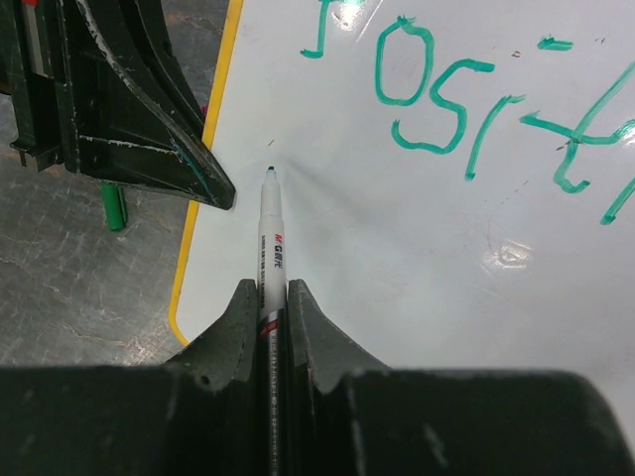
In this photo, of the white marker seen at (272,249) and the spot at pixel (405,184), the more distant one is the spot at pixel (405,184).
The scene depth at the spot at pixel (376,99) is 0.168 m.
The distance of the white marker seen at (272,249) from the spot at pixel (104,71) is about 0.123 m.
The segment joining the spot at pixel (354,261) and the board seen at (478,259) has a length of 0.055 m.
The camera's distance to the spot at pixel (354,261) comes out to 0.208 m.
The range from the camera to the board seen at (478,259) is 0.185 m.
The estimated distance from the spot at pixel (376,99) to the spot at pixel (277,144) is 0.049 m.
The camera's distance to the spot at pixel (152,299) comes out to 0.322 m.
